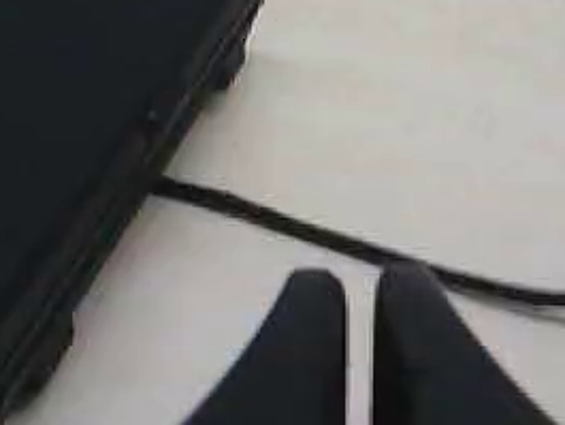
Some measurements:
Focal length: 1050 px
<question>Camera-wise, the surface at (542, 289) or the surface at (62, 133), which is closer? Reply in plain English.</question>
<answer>Weighing the surface at (542, 289) against the surface at (62, 133) for camera distance, the nearer is the surface at (62, 133).</answer>
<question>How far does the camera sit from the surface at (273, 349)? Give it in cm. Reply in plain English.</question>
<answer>From the lens, the surface at (273, 349) is about 10 centimeters away.</answer>
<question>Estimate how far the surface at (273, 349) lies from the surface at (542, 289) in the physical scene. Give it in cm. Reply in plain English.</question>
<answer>The distance from the surface at (542, 289) to the surface at (273, 349) is 33 centimeters.</answer>
